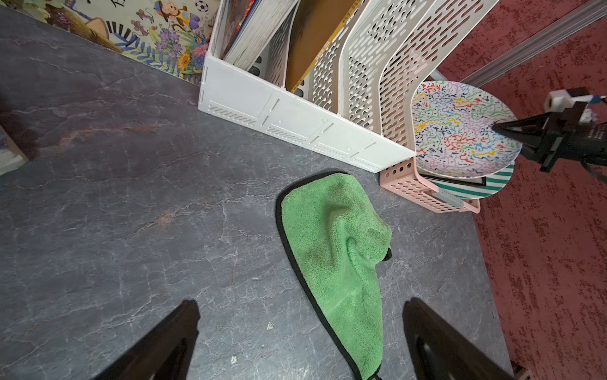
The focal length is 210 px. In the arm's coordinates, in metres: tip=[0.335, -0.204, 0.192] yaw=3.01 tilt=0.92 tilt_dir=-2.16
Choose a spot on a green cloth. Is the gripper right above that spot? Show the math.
Green cloth: pixel (336, 234)
Going straight down, the gripper lands at: (222, 281)
Error right in the picture ≈ 0.143 m
Error up in the picture ≈ 0.056 m
Picture right, in the arm's axes = (cos(yaw), sin(yaw)) = (cos(3.01), sin(3.01)) = (-0.991, 0.131)
Picture up, in the arm's axes = (-sin(yaw), cos(yaw)) = (-0.131, -0.991)
Move = error right · picture right + error up · picture up = 0.143 · (-0.991, 0.131) + 0.056 · (-0.131, -0.991) = (-0.149, -0.037) m
Goal = tip + move = (0.335, -0.204) + (-0.149, -0.037) = (0.186, -0.241) m
Distance to move = √((-0.149)² + (-0.037)²) = 0.154 m
Lined up (within 0.02 m)? 0.154 ≥ 0.02, so no
